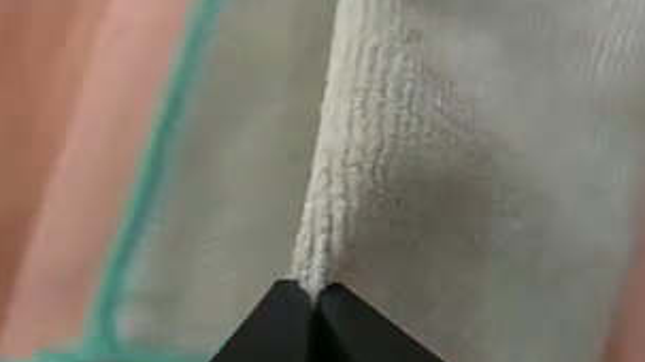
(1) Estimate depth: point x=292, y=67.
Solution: Maybe 6.6 inches.
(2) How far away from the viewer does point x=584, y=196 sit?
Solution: About 6.6 inches.
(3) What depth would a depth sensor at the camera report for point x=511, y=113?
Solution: 6.2 inches from the camera.
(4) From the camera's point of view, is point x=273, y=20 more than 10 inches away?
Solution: No
